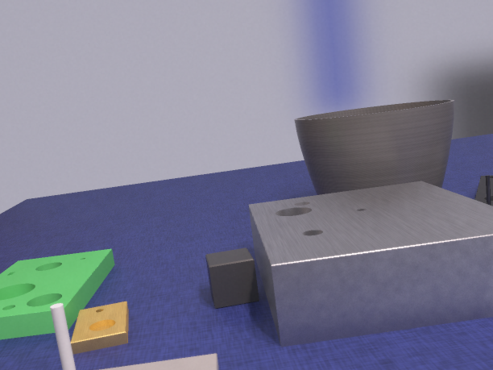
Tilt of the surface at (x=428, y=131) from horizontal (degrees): 82
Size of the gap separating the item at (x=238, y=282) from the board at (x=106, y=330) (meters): 0.069
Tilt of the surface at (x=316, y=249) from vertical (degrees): 90
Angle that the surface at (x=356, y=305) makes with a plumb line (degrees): 0
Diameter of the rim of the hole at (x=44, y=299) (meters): 0.028
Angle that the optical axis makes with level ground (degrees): 9
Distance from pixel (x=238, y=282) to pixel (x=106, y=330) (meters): 0.106
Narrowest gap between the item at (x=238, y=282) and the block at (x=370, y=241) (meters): 0.007
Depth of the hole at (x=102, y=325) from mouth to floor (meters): 0.005
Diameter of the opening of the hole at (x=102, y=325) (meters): 0.020
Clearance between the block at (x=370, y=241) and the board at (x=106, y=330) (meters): 0.106
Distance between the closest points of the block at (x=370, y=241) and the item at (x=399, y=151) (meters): 0.037
